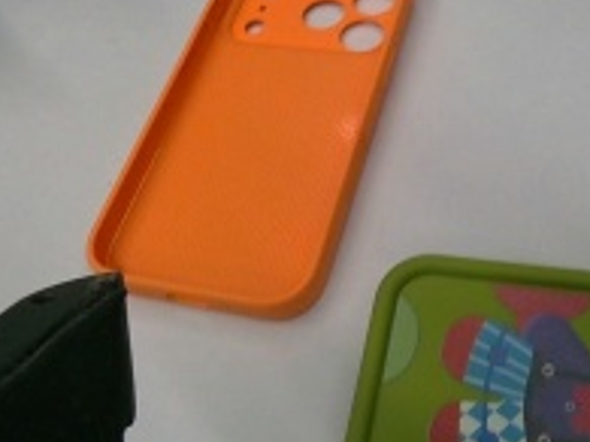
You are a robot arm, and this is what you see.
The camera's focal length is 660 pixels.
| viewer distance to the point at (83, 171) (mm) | 245 |
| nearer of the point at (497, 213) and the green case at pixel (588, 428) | green case at pixel (588, 428) |
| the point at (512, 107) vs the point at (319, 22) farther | point at (319, 22) |
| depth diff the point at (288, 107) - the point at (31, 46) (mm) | -54 |
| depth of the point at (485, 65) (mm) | 231 |
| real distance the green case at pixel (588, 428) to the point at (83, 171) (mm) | 186 |
